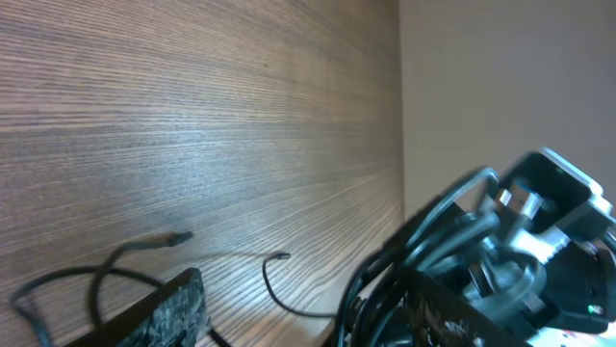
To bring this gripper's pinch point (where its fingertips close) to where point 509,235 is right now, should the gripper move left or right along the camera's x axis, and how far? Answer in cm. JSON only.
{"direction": "right", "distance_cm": 11.8}

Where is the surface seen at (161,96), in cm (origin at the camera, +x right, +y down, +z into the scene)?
(-11.6, -6.1, 24.4)

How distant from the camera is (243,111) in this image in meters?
0.325

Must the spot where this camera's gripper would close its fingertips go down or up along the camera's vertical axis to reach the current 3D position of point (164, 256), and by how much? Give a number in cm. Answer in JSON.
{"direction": "down", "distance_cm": 3.2}

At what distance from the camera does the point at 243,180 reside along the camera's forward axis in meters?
0.328

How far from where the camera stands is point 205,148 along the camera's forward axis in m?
0.283

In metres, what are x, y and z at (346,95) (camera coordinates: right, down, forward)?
(0.066, -0.137, 0.547)

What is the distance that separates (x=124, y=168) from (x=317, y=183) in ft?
0.925

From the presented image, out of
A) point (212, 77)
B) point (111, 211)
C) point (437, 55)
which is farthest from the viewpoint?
point (437, 55)

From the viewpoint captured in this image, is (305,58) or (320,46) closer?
(305,58)

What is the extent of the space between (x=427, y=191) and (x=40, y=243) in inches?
34.18

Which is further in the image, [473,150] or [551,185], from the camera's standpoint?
[473,150]

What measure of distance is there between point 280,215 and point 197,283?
0.292 m

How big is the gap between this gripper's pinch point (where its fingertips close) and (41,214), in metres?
0.176

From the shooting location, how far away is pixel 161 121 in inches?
9.63

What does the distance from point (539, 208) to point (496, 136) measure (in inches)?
27.48

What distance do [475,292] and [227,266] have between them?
0.744 feet

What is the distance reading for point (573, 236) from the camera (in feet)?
0.593

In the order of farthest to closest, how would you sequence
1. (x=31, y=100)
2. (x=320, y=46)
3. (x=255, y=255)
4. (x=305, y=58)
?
(x=320, y=46), (x=305, y=58), (x=255, y=255), (x=31, y=100)

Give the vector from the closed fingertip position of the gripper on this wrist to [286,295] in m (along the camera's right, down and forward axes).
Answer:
(-0.027, 0.121, 0.304)

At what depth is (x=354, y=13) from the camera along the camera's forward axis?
0.576 meters

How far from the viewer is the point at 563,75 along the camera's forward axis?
701 millimetres

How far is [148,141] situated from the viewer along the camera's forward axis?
23.5 centimetres

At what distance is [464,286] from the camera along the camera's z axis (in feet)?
0.514

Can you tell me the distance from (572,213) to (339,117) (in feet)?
1.248

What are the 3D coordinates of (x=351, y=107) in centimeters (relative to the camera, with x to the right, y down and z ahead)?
(7.9, -12.2, 56.9)

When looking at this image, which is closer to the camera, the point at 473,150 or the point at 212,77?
the point at 212,77
